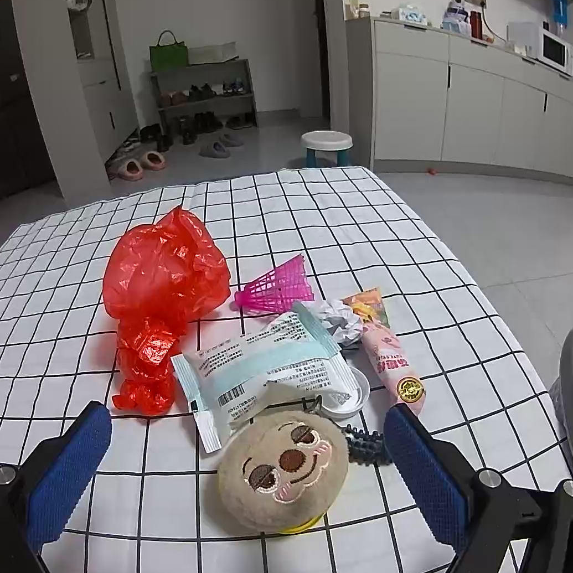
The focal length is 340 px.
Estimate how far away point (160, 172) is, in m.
1.912
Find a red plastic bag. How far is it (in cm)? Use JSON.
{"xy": [166, 275], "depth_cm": 22.3}
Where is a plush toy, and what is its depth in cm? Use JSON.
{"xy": [283, 467], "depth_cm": 16.0}
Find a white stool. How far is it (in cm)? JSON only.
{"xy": [323, 140], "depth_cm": 145.3}
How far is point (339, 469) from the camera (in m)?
0.163
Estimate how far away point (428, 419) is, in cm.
21.0
